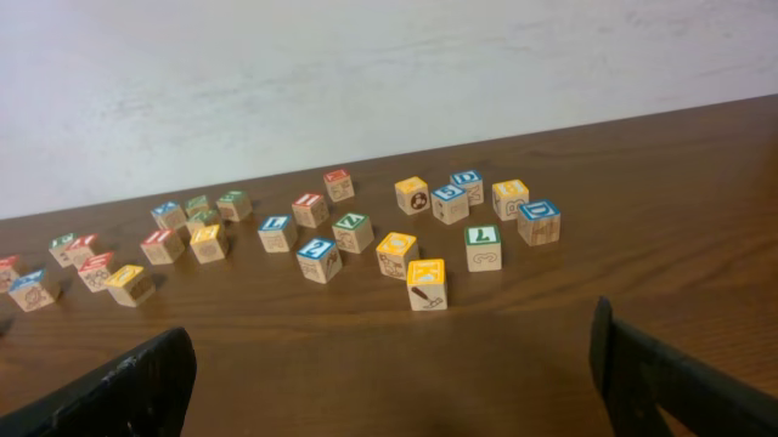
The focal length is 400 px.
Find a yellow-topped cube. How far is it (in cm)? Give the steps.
Position in the image: (427, 283)
Opposite edges: (424, 259), (428, 309)
Size in the image = sqrt((428 - 424)^2 + (309 - 259)^2) = 50 px
True size: about 4.2 cm
Depth = focal length * true size / size in the image = 400 * 4.2 / 50 = 33.6 cm
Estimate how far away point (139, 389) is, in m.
0.073
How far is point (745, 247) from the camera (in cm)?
32.7
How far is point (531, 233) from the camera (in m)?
0.371
